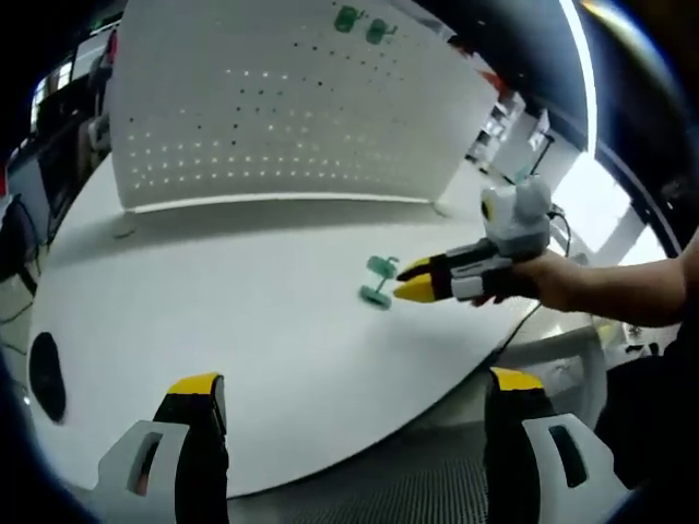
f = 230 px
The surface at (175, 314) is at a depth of 18.7 cm.
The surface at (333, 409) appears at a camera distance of 18.9 cm.
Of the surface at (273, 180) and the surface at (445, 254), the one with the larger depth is the surface at (273, 180).
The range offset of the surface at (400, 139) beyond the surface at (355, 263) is 5.4 cm.
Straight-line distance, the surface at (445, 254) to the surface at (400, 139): 25.7 cm.
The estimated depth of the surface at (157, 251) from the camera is 22.2 cm.
